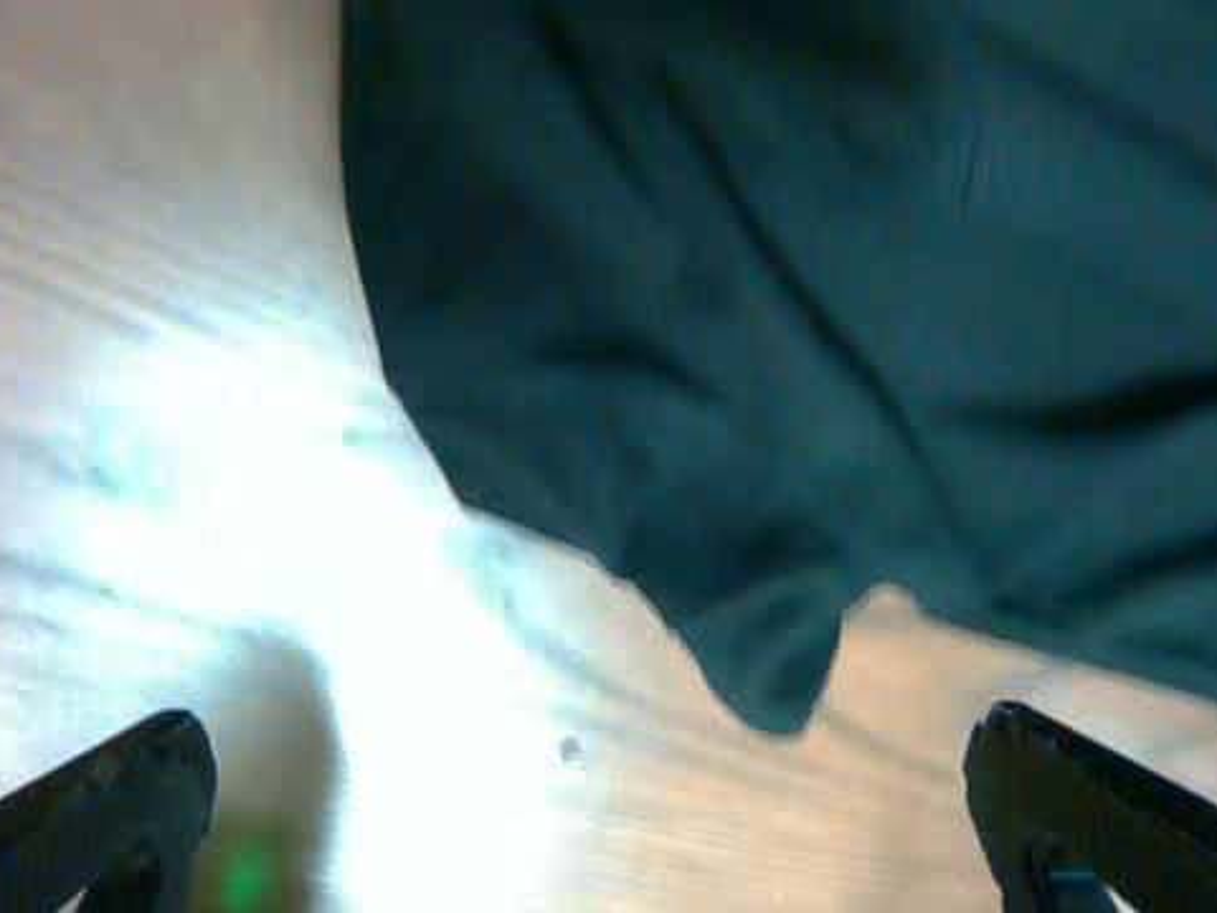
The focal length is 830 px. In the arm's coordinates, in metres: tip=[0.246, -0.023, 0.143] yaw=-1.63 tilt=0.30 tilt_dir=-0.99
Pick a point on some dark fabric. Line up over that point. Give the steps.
Dark fabric: pixel (881, 292)
Where the gripper would land: (462, 428)
Gap right in the picture ≈ 0.130 m
Gap up in the picture ≈ 0.038 m
Picture right, in the arm's axes = (cos(yaw), sin(yaw)) = (cos(-1.63), sin(-1.63)) = (-0.059, -0.998)
Picture up, in the arm's axes = (-sin(yaw), cos(yaw)) = (0.998, -0.059)
Move = gap right × picture right + gap up × picture up = 0.130 × (-0.059, -0.998) + 0.038 × (0.998, -0.059) = (0.030, -0.132) m
Goal = tip + move = (0.246, -0.023) + (0.030, -0.132) = (0.276, -0.155) m
Length of the move = √(0.030² + (-0.132)²) = 0.135 m
Lined up to begin with (within 0.02 m)? 0.135 ≥ 0.02, so no
